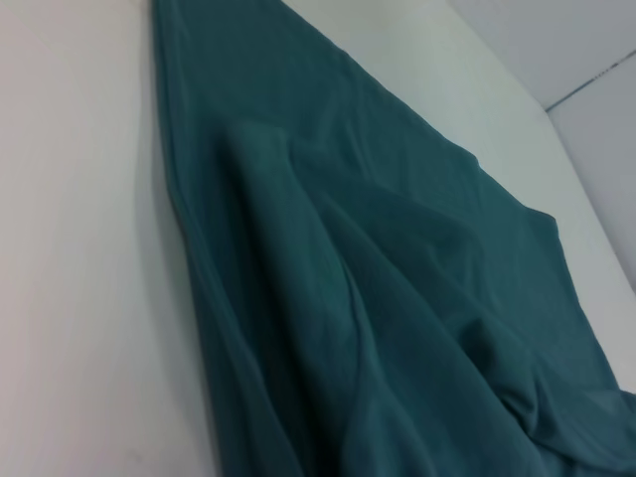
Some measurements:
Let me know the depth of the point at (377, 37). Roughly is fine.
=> about 23 inches
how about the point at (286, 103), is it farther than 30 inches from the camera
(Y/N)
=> N
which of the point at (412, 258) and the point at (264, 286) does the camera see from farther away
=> the point at (412, 258)
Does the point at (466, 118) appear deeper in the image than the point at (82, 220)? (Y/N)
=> Y
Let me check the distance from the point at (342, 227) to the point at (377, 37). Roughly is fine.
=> about 13 inches
